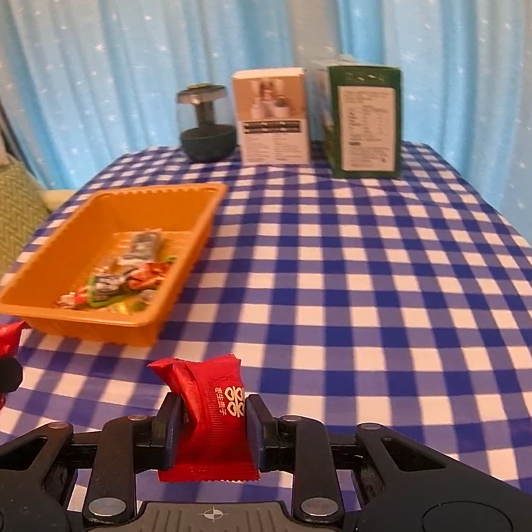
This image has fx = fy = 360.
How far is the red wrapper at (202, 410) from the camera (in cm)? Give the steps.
Real span ≈ 4.6 cm
Endpoints: (198, 362), (209, 480)
Apparent span = √((209 - 198)² + (480 - 362)²) = 119 px
Depth = focal length · real span / apparent span = 360 · 4.6 / 119 = 13.9 cm
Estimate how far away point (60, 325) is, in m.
0.361
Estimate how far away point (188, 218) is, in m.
0.497
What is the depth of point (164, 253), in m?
0.478
